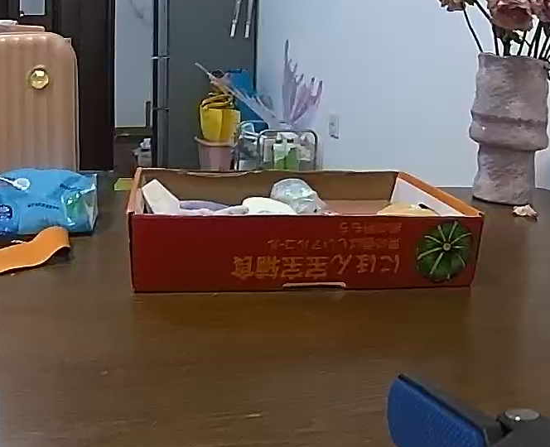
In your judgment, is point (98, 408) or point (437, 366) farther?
point (437, 366)

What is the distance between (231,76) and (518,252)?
2.668m

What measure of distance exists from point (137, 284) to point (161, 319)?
60 mm

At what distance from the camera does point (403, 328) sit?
1.585ft

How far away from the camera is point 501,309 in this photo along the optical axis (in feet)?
1.736

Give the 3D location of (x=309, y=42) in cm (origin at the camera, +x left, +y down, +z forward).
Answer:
(-15.6, -76.0, 253.8)

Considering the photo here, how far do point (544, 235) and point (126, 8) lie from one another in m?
4.592

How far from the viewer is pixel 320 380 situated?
39.6 centimetres

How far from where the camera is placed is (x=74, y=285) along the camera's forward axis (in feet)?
1.749

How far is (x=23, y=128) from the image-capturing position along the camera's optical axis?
73.9cm

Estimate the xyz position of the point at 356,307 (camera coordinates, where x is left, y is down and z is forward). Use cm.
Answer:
(-7.0, 7.1, 52.1)

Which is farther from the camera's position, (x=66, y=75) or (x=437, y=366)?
(x=66, y=75)

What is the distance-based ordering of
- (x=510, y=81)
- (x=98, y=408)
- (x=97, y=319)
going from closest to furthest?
(x=98, y=408)
(x=97, y=319)
(x=510, y=81)

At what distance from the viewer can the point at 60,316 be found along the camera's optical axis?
467 mm

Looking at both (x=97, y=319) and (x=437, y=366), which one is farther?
(x=97, y=319)

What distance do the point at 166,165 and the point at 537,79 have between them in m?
2.742

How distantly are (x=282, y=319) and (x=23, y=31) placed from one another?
52.5 centimetres

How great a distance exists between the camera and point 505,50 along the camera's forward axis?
90.8 cm

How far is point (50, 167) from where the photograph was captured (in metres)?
0.763

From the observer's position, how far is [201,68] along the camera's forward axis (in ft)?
10.502

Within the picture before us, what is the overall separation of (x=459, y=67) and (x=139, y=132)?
378.1 centimetres

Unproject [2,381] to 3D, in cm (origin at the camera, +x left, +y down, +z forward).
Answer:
(17.2, 10.2, 36.0)

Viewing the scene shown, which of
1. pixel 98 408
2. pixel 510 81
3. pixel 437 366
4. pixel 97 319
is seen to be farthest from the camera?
pixel 510 81
